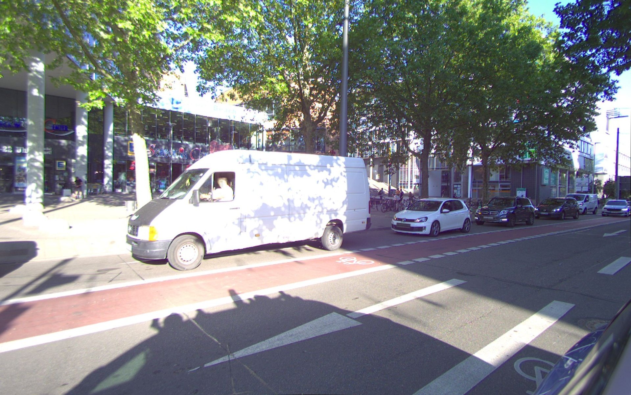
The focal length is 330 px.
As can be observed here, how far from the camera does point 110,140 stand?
34213 mm

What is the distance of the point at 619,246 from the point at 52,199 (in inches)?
1275

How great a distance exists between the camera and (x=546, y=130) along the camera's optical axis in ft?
92.1

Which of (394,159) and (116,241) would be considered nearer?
(116,241)

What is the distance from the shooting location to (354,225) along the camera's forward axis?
9531 mm

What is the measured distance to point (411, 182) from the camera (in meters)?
71.8

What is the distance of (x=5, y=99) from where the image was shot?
34.1 meters

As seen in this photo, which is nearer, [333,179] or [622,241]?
[333,179]

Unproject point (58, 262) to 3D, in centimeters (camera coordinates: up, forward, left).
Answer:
(-138, 688, 533)

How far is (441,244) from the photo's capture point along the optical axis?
33.1ft

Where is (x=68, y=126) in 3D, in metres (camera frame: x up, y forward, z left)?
(6.51, 32.92, 24.45)

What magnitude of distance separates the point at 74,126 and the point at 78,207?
10491mm

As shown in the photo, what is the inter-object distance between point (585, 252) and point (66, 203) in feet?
90.8

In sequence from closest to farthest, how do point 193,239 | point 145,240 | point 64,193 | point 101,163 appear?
point 145,240, point 193,239, point 64,193, point 101,163

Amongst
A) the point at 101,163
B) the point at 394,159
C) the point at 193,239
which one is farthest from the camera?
the point at 101,163

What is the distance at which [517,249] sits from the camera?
9236 millimetres

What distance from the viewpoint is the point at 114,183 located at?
117 ft

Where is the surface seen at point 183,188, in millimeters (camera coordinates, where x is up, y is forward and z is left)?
(110, 6889, 2694)

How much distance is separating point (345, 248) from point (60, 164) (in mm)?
30297

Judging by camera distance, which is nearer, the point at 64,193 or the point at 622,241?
the point at 622,241

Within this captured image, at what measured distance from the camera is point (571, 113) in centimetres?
2641

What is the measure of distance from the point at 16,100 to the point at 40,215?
3003 cm

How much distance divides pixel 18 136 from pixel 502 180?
6559 cm
